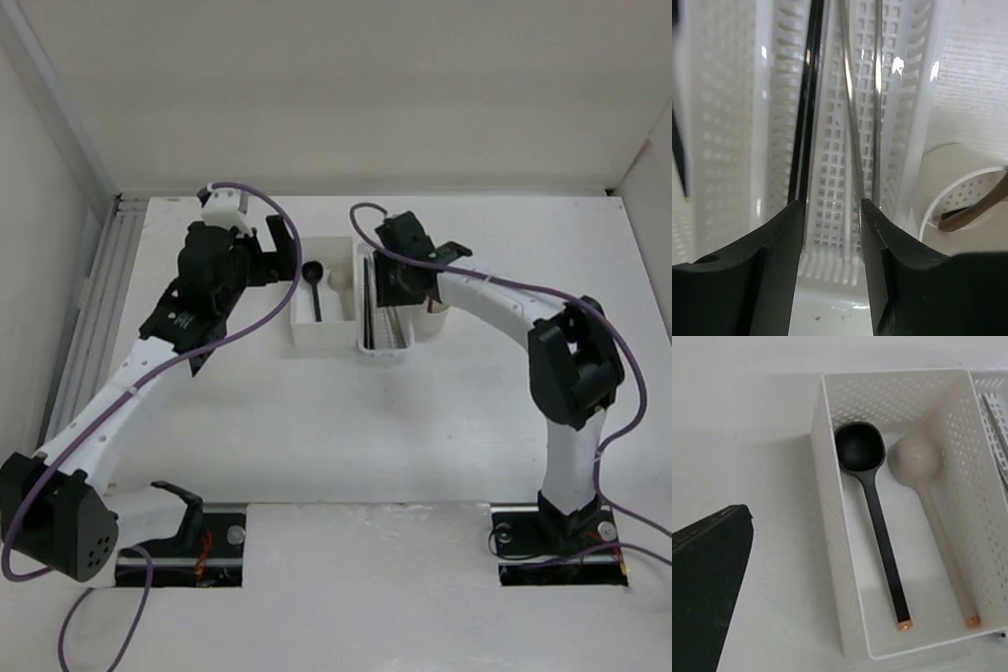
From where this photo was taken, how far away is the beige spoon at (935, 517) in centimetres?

around 42.1 centimetres

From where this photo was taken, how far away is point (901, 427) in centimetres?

around 44.2 centimetres

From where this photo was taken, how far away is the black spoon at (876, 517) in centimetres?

around 39.8 centimetres

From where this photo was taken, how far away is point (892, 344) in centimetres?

around 47.9 centimetres

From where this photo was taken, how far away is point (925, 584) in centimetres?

around 40.5 centimetres

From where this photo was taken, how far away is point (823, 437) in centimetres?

around 35.8 centimetres

